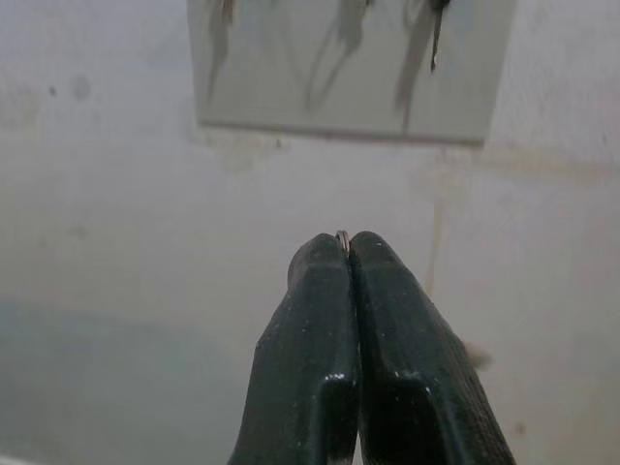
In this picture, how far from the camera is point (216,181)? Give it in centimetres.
46.2 cm
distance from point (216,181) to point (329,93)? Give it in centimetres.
17.1 cm
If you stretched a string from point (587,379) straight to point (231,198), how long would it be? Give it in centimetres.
46.5 cm
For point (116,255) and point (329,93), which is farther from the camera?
point (116,255)
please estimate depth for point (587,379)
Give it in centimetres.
44.5 cm
